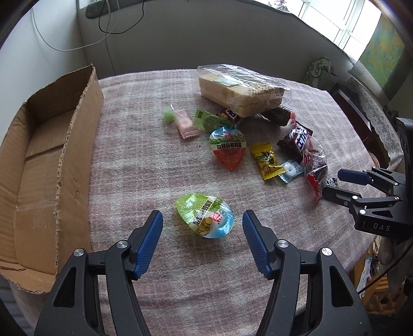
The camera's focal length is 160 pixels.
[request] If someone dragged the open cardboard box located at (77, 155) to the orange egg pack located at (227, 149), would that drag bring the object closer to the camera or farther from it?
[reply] Farther.
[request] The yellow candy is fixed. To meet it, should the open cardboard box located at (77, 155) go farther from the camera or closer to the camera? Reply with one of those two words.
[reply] Farther.
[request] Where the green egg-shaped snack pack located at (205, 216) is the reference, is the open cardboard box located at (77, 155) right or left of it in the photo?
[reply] Left.
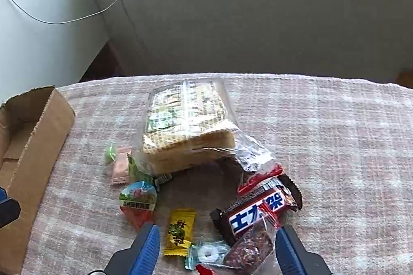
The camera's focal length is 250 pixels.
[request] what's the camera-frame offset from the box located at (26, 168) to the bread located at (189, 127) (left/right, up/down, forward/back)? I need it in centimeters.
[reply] 20.3 cm to the right, 3.5 cm up and 3.0 cm back.
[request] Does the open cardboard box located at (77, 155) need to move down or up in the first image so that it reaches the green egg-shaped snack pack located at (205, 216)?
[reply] Down.
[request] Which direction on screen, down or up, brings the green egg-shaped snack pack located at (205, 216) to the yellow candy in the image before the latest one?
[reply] Up.
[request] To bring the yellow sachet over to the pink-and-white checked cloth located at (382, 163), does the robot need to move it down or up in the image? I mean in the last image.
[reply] Up.
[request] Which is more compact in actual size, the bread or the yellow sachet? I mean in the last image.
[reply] The yellow sachet.
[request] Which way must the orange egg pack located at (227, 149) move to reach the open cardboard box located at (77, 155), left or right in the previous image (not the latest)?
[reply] Left.
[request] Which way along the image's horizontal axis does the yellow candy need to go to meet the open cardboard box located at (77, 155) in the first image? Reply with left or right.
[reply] Left.
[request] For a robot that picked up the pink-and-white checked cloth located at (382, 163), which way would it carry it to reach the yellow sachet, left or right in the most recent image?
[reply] Left.
